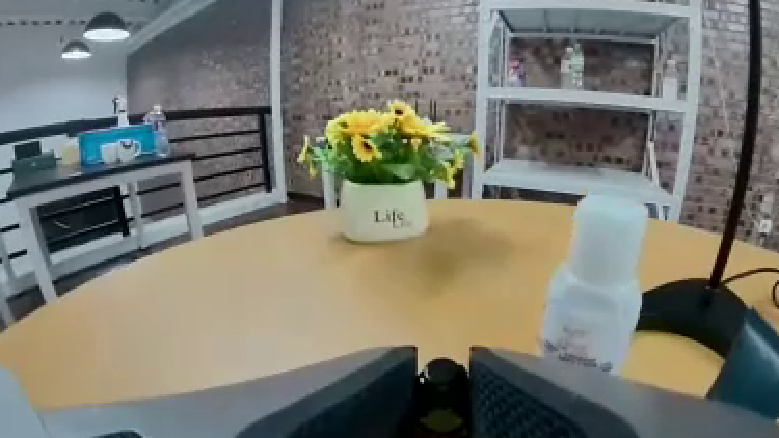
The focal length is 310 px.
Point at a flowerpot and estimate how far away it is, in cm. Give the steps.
Position in the image: (372, 212)
Opposite edges: (339, 211), (426, 211)
Span in pixels = 426 - 339 = 87 px
True span ≈ 11.9 cm
Distance = focal length * true span / span in pixels = 310 * 11.9 / 87 = 42.4 cm
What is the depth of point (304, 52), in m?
2.740
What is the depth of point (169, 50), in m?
3.887
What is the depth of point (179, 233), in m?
2.178
